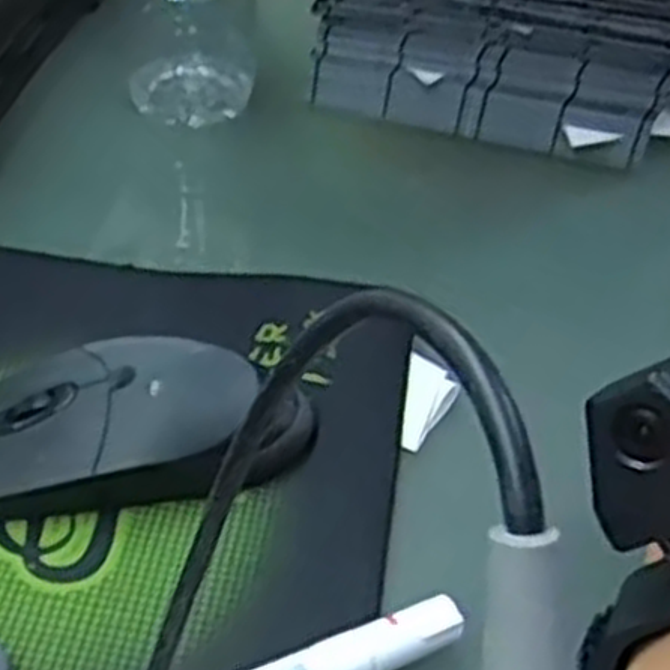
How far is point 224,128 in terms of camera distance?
57.5 centimetres

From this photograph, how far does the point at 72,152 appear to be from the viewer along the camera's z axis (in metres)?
0.592

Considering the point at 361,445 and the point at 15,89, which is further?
the point at 15,89

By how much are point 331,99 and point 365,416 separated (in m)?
0.219

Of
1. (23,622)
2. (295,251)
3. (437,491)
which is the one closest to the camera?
(23,622)

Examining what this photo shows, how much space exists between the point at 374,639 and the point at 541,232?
27.6 cm

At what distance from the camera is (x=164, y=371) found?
37.3 cm

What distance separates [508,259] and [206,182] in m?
0.162

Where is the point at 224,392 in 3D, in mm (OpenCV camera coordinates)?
(-36, 19, 378)

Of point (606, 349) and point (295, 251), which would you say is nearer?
point (606, 349)

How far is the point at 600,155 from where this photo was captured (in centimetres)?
55.8

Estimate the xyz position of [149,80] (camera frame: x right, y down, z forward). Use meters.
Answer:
(-0.093, -0.127, 0.564)

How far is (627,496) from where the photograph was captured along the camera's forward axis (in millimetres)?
216

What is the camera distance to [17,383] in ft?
1.278

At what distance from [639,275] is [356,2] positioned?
0.185 meters

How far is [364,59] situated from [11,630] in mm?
331

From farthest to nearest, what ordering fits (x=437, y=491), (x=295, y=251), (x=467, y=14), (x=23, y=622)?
1. (x=295, y=251)
2. (x=467, y=14)
3. (x=437, y=491)
4. (x=23, y=622)

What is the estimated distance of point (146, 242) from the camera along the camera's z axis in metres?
0.621

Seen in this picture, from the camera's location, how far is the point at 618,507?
0.217 metres

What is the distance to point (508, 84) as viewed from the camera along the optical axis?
0.547m

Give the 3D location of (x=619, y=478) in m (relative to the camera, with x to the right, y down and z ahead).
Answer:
(0.053, 0.027, 0.216)

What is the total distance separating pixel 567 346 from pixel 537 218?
0.065 m

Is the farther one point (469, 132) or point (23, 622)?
point (469, 132)
